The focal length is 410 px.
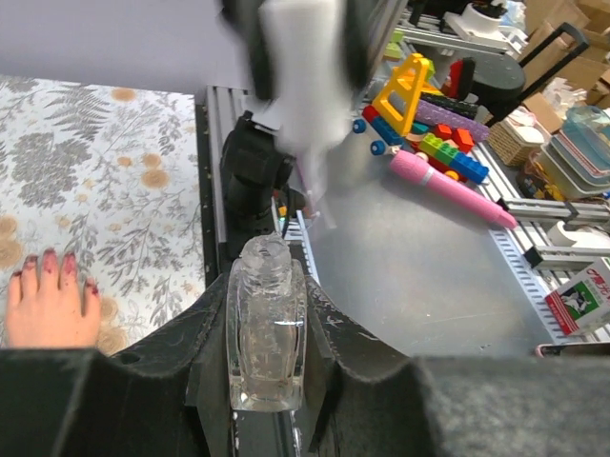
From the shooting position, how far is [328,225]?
631 mm

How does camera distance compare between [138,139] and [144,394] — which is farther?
[138,139]

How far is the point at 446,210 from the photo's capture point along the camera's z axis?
0.738 meters

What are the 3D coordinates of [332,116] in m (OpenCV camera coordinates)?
(0.006, -0.025, 0.093)

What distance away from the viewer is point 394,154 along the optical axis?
0.760 m

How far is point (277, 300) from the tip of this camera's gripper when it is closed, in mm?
47

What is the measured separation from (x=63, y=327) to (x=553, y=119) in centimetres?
288.8

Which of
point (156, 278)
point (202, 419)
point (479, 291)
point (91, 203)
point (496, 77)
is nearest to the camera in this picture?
point (202, 419)

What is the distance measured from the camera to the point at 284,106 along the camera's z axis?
9.1 centimetres

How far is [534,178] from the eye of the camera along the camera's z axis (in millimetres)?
2415

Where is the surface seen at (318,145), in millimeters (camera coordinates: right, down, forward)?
(3, -20, 97)

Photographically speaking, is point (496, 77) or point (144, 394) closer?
point (144, 394)

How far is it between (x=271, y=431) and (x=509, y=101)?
1.515 meters

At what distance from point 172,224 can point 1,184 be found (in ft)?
0.756

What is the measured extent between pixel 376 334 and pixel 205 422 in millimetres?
469

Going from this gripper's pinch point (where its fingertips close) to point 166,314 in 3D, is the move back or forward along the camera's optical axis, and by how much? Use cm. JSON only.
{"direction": "forward", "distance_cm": 31.3}

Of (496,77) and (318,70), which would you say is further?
(496,77)

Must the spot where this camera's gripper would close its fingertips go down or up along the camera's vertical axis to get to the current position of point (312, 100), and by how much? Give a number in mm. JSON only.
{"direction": "up", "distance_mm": 48}

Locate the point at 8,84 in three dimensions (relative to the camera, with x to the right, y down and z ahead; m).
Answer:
(-0.488, -0.238, 0.632)

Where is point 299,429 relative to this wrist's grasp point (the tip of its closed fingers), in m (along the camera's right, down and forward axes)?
(0.008, 0.188, 0.272)

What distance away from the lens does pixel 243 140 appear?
48.3cm

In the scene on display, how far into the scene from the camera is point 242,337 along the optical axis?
10.2cm

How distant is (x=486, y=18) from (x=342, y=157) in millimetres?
857

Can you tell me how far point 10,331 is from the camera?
36.6 cm

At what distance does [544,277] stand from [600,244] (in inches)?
7.33

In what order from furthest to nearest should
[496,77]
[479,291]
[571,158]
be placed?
[571,158] → [496,77] → [479,291]

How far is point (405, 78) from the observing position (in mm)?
723
